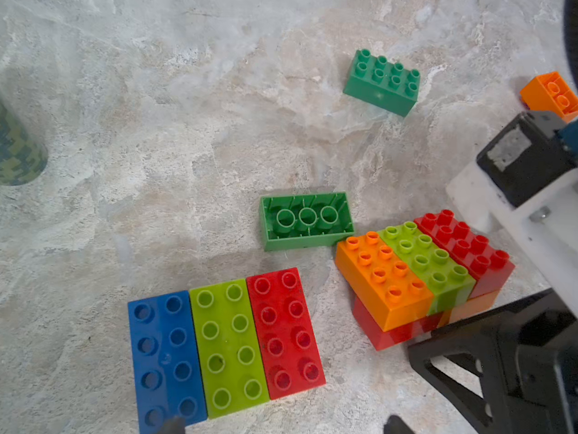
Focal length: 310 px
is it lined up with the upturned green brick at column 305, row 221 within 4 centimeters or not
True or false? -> True.
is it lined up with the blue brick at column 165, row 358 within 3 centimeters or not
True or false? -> False.
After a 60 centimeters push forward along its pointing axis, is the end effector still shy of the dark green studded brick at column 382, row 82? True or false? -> False.
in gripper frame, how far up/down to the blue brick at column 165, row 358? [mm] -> 25 down
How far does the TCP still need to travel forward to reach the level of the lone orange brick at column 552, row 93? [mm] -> 267
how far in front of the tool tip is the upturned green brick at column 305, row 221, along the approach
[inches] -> 5.6
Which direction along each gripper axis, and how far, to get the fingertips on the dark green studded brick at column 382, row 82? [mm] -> 86 right, 89 up, 240 forward
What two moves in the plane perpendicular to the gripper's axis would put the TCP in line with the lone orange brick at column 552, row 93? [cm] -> 25.9 right, 8.1 up
